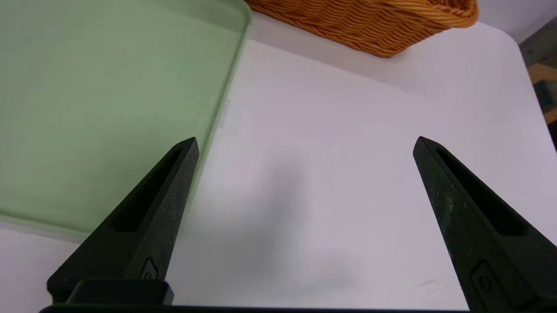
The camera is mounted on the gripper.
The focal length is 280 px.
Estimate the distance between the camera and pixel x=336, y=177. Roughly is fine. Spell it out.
Two hundred forty-nine millimetres.
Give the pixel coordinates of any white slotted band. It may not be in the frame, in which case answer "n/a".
n/a
